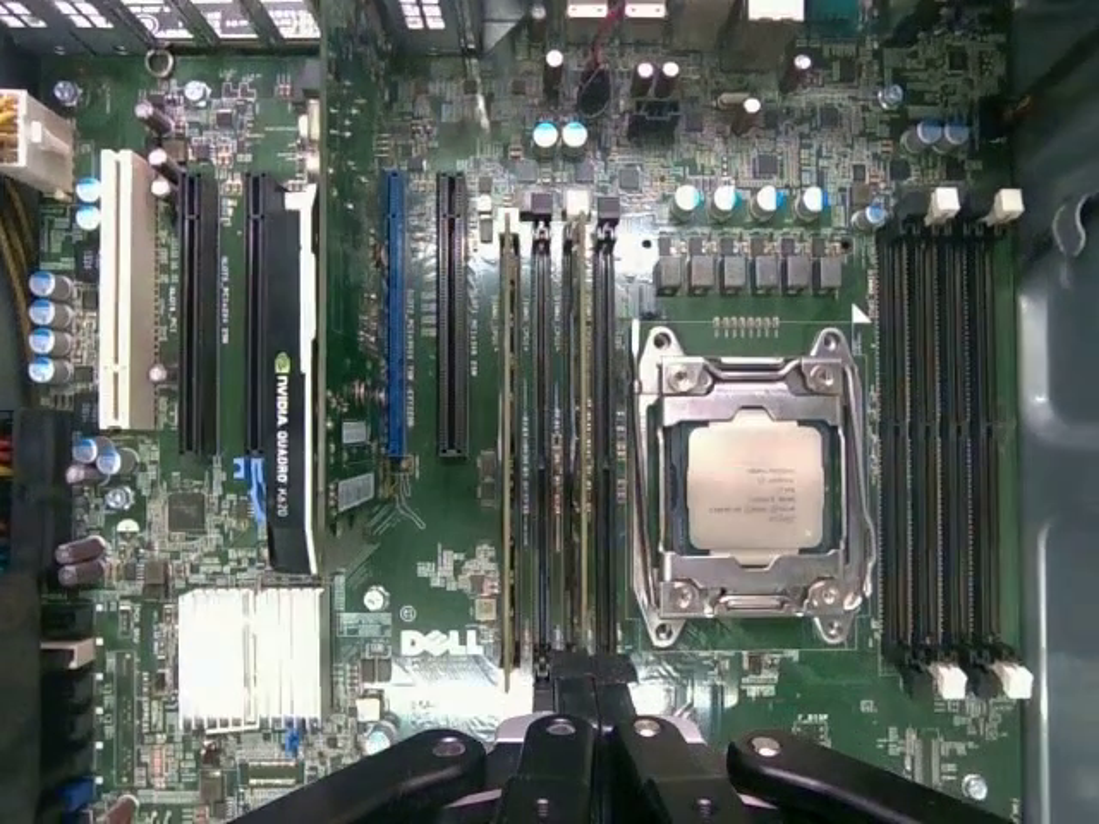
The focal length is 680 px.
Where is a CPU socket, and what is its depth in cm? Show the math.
Position in the image: (752, 527)
Opposite edges: (752, 357), (752, 615)
Span in pixels = 615 − 357 = 258 px
True span ≈ 8.2 cm
Distance = focal length × true span / span in pixels = 680 × 8.2 / 258 = 21.6 cm
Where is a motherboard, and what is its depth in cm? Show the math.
Position in the image: (593, 335)
Opposite edges: (55, 413), (1014, 409)
Span in pixels = √((1014 − 55)² + (413 − 409)²) = 959 px
True span ≈ 31.0 cm
Distance = focal length × true span / span in pixels = 680 × 31.0 / 959 = 22.0 cm
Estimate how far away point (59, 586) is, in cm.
21.2
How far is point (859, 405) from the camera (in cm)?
22.2
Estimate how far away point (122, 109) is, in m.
0.220
